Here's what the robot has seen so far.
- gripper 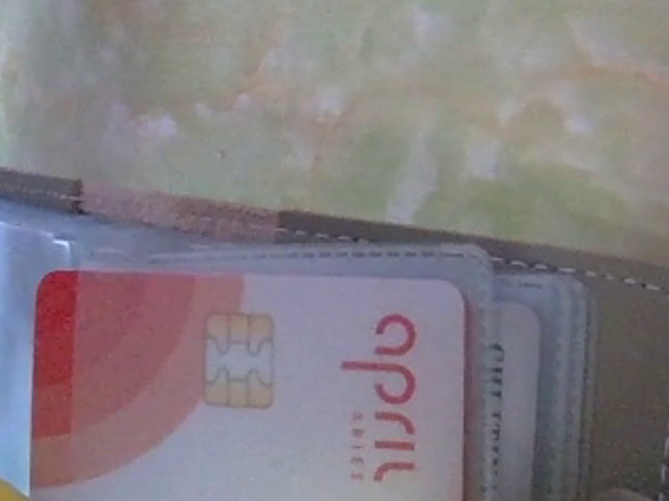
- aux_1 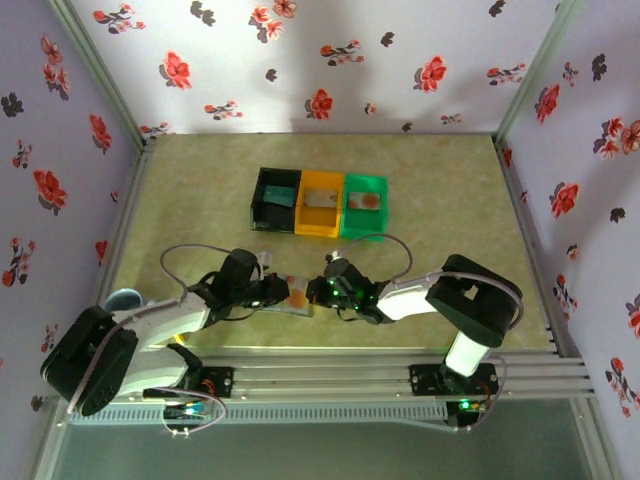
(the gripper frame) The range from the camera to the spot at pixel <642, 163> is 90 mm.
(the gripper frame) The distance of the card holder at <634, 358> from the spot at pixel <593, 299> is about 8 mm.
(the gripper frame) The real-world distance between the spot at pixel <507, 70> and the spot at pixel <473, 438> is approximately 47 mm.
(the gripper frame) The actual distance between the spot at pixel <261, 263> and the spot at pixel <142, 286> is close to 15 mm.
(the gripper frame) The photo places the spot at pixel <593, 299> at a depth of 95 mm.
